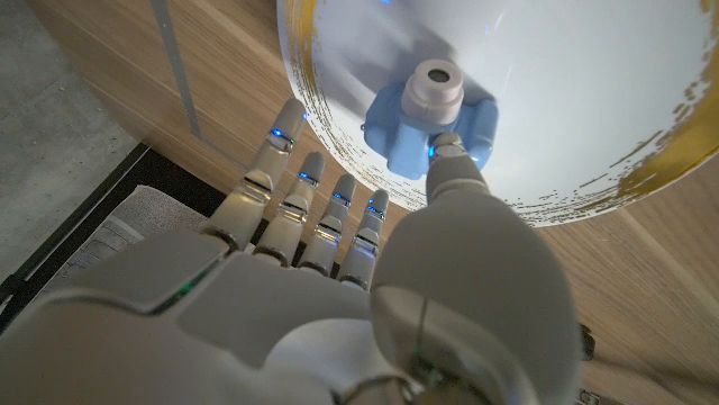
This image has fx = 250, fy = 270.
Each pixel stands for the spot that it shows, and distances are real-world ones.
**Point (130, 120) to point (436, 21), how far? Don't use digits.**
Six hundred twenty-six millimetres

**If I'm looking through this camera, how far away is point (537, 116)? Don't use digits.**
One hundred sixty-one millimetres

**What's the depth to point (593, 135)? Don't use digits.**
One hundred fifty-five millimetres

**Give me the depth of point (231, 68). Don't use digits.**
Two hundred fifty-one millimetres

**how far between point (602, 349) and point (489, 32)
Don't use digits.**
Five hundred eleven millimetres

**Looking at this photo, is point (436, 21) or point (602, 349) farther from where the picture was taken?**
Point (602, 349)

